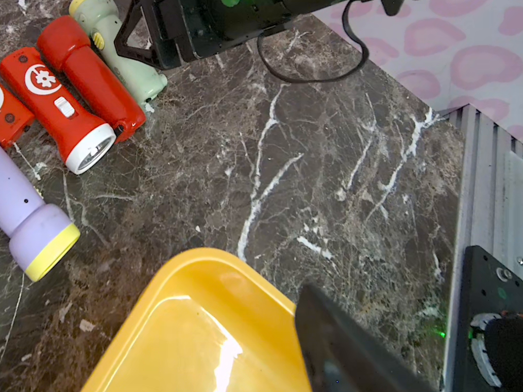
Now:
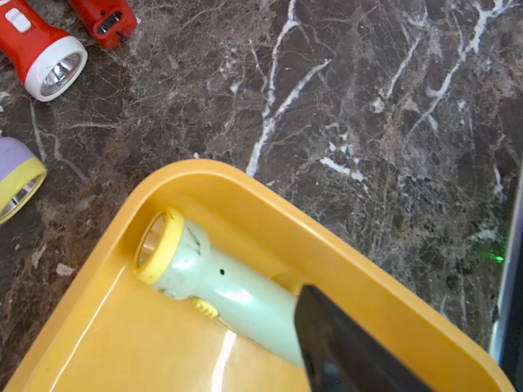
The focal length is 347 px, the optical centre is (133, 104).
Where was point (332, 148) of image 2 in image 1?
[306, 228]
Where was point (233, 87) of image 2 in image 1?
[227, 171]
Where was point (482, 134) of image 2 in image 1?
[422, 224]
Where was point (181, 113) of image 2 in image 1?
[185, 190]
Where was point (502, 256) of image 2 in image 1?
[443, 331]
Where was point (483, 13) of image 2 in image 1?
[418, 124]
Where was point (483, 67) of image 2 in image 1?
[420, 168]
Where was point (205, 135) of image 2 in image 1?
[205, 211]
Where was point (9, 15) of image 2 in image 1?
[57, 102]
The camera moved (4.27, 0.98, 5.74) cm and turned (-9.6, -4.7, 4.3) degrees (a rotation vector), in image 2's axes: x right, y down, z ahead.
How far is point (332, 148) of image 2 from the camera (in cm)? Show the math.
Match in image 1: (306, 228)
Lens distortion: small, but non-square pixels can throw off triangulation
Estimated depth ≈ 28.8 cm
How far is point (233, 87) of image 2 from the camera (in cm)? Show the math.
Match in image 1: (227, 171)
Lens distortion: small
With the camera's turn undone = (227, 171) rotated by (9.6, 4.7, -4.3) degrees = (259, 105)
Shift in x = 259 - 233 = 26 px
Pixels from centre = 259 - 133 = 126 px
Depth = (focal length · move right - pixels from centre · move ahead) / shift = (347 · 4.27 - 126 · 5.74) / 26 = (1481.69 - 723.24) / 26 = 758.45 / 26 = 29.2 cm
